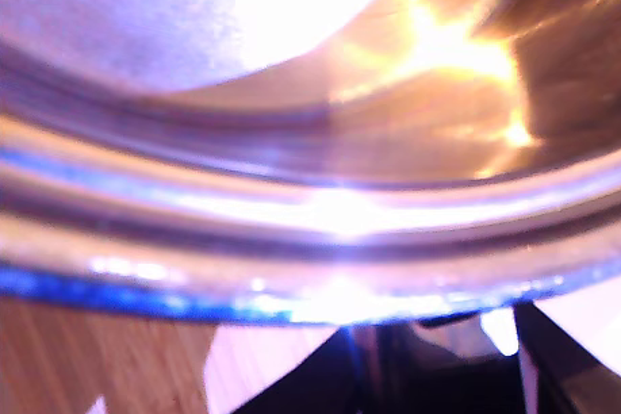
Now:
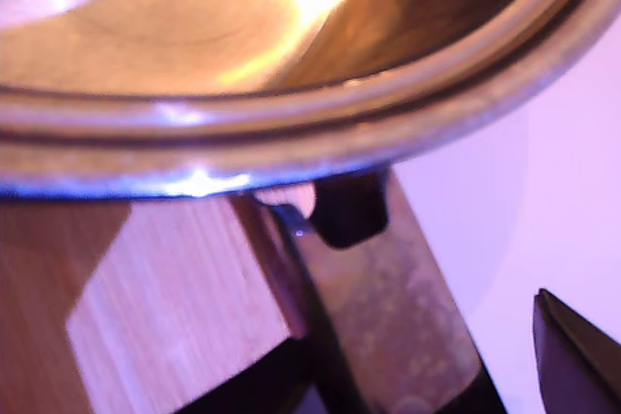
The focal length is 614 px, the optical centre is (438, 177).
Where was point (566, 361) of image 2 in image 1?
on the gripper
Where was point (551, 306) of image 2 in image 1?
on the gripper
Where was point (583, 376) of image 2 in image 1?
on the gripper
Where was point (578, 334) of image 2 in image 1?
on the gripper
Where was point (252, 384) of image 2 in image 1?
on the gripper
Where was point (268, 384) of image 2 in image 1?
on the gripper
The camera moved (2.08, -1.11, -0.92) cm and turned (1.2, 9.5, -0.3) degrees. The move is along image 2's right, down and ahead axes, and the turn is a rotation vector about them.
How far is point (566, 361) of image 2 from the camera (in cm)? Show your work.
Match in image 1: it moves with the camera, so can't triangulate
Depth by eye ≈ 10.6 cm
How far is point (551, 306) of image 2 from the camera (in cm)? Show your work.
Match in image 1: it moves with the camera, so can't triangulate
Depth by eye ≈ 12.1 cm
